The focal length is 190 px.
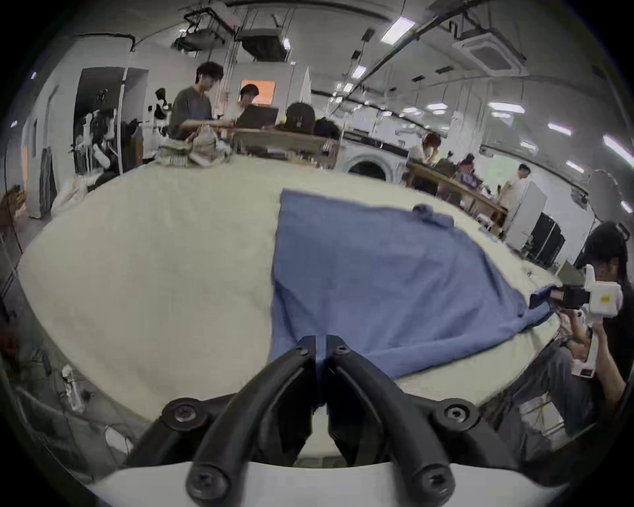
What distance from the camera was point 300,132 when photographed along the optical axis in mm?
1186

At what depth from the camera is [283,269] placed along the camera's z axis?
25.1 cm

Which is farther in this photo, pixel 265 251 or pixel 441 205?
pixel 441 205

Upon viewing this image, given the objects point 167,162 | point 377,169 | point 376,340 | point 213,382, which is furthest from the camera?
point 377,169

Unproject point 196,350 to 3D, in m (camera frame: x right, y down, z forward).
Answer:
(-0.115, 0.091, 0.141)

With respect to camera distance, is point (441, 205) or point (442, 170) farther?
point (442, 170)

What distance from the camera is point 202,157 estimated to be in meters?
0.611

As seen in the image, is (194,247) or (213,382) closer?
(213,382)

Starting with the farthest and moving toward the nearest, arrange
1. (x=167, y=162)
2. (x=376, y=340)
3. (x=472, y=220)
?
1. (x=472, y=220)
2. (x=167, y=162)
3. (x=376, y=340)

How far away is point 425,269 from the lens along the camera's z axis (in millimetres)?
316

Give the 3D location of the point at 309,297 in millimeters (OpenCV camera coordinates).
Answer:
(-9, 52, 221)

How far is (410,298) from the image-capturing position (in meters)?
0.254

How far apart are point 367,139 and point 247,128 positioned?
2.994 ft

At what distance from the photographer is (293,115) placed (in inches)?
43.64

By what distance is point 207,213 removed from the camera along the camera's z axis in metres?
0.326

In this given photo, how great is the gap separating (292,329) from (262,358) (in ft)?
0.146

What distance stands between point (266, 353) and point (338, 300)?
10.8cm

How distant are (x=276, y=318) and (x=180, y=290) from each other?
12.2 cm

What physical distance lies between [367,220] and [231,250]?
30.8 cm

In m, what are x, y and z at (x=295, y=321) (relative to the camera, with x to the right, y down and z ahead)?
(-0.024, 0.072, 0.194)

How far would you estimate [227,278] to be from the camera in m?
0.218

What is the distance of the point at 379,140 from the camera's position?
125.0 cm

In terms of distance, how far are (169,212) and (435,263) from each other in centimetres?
55.6
